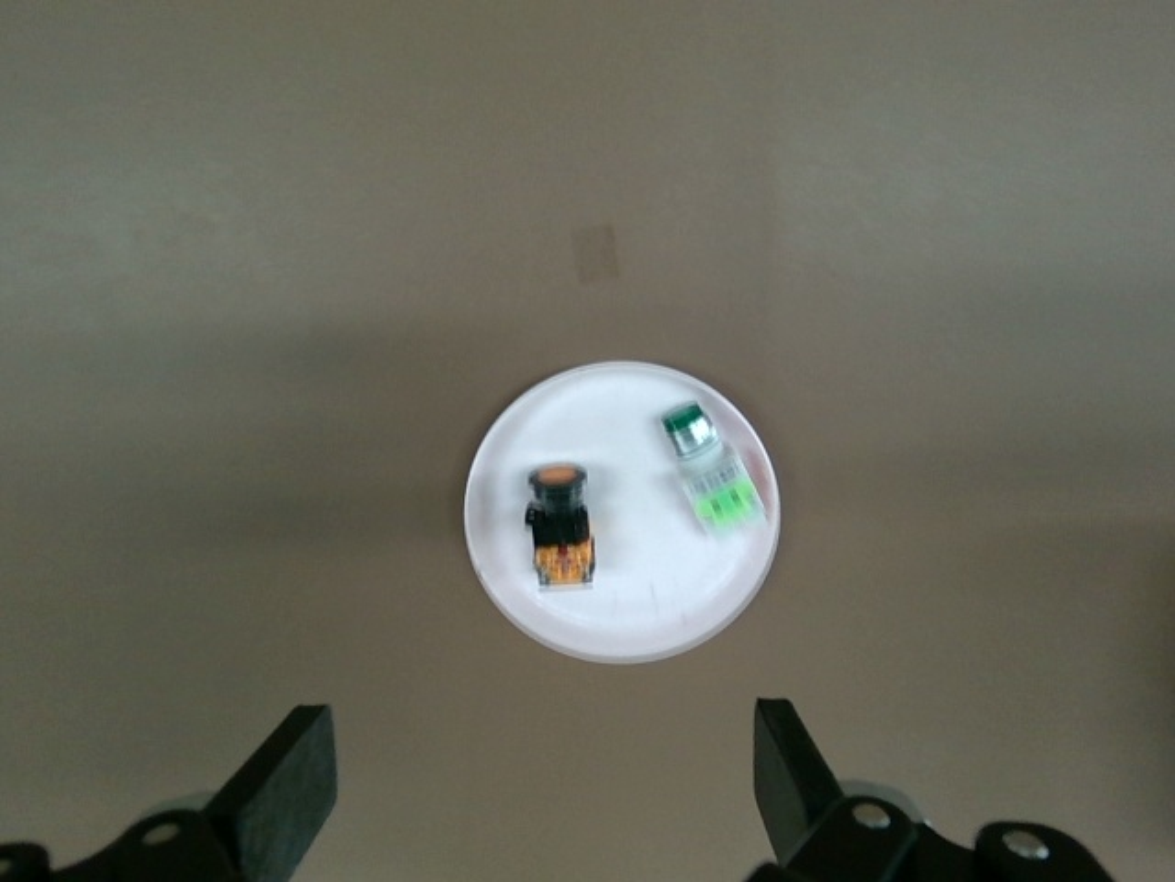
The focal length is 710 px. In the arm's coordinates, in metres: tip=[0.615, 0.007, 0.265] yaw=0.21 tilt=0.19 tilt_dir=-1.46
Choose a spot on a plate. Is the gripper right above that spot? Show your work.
Plate: pixel (625, 621)
Going straight down, the gripper lands at: (582, 434)
Error right in the image ≈ 0.023 m
Error up in the image ≈ -0.121 m
Image right, in the arm's axes = (cos(yaw), sin(yaw)) = (cos(0.21), sin(0.21)) = (0.978, 0.208)
Image up, in the arm's axes = (-sin(yaw), cos(yaw)) = (-0.208, 0.978)
Move = error right · image right + error up · image up = 0.023 · (0.978, 0.208) + (-0.121) · (-0.208, 0.978) = (0.048, -0.114) m
Goal = tip + move = (0.615, 0.007) + (0.048, -0.114) = (0.663, -0.107) m
Distance to move = √(0.048² + (-0.114)²) = 0.124 m
Lined up (within 0.02 m)? 0.124 ≥ 0.02, so no
